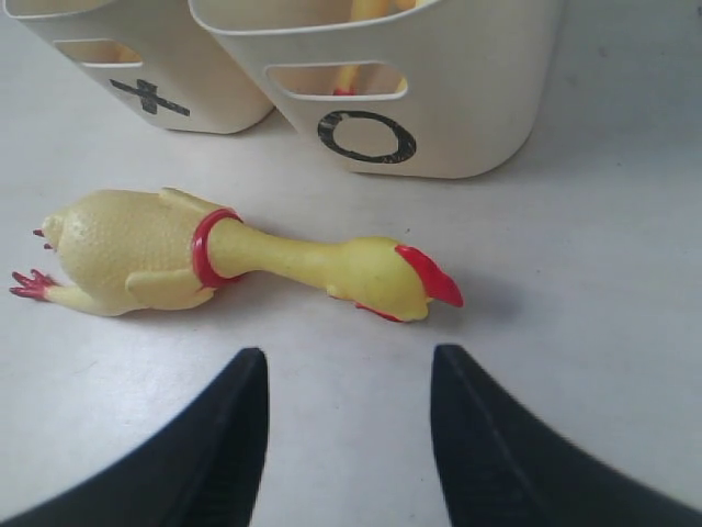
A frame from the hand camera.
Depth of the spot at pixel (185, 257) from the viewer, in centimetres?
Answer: about 33.8 cm
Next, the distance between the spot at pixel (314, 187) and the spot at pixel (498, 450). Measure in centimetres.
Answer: about 32.8 cm
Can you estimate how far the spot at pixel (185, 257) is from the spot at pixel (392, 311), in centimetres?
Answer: about 13.6 cm
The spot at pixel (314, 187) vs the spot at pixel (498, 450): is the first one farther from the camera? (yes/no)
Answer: yes
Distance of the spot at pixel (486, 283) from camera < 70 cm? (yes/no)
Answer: yes
